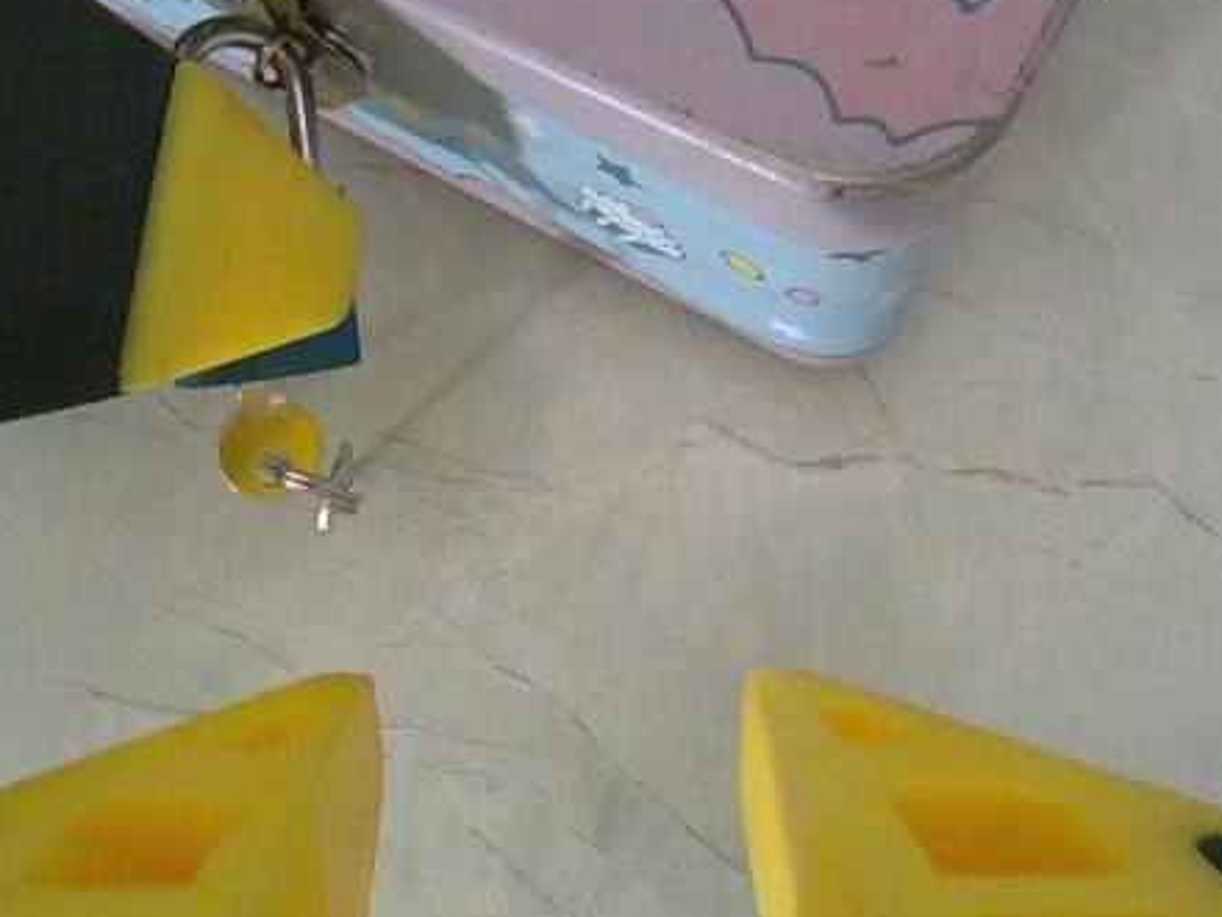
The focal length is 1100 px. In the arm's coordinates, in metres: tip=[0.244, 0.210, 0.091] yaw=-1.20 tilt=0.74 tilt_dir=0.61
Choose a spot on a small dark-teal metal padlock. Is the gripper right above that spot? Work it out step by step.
Small dark-teal metal padlock: at (298, 359)
Going straight down, the gripper lands at: (668, 673)
Gap right in the picture ≈ -0.042 m
Gap up in the picture ≈ 0.042 m
Picture right, in the arm's axes = (cos(yaw), sin(yaw)) = (cos(-1.20), sin(-1.20)) = (0.362, -0.932)
Picture up, in the arm's axes = (-sin(yaw), cos(yaw)) = (0.932, 0.362)
Move = gap right × picture right + gap up × picture up = -0.042 × (0.362, -0.932) + 0.042 × (0.932, 0.362) = (0.024, 0.054) m
Goal = tip + move = (0.244, 0.210) + (0.024, 0.054) = (0.268, 0.264) m
Length of the move = √(0.024² + 0.054²) = 0.059 m
Lined up (within 0.02 m)? 0.059 ≥ 0.02, so no
